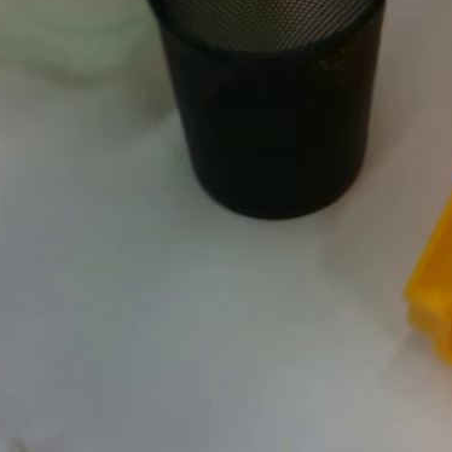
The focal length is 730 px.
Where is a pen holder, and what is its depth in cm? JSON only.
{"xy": [274, 103], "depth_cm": 25.2}
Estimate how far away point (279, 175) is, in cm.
29.4
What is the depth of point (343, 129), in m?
0.282
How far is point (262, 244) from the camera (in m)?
0.318
